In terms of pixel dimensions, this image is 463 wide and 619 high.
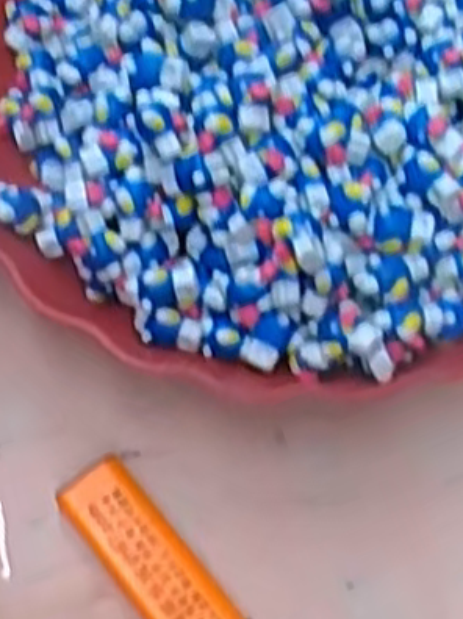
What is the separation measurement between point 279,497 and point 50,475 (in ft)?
0.237

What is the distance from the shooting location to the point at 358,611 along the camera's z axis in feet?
0.999

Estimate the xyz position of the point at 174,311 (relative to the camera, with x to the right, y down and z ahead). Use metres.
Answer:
(-0.018, 0.001, 0.310)

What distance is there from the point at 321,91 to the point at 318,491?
0.127 metres

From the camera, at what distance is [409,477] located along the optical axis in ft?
1.059

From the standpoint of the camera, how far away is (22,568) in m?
0.298

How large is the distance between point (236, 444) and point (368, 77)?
129 millimetres

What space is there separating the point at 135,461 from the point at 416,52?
6.50 inches

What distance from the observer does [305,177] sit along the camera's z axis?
303mm

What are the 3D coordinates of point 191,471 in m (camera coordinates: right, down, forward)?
(-0.013, 0.052, 0.318)

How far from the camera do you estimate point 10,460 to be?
310 mm

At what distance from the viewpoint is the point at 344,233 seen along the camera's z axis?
0.306 m

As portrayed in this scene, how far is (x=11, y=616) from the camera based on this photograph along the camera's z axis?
0.965 feet

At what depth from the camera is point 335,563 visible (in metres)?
0.311

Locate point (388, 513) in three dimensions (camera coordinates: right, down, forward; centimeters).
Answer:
(5.0, 6.5, 31.8)

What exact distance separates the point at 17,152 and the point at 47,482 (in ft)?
0.383

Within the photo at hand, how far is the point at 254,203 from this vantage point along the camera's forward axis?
11.73 inches

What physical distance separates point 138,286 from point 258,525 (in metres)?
0.084
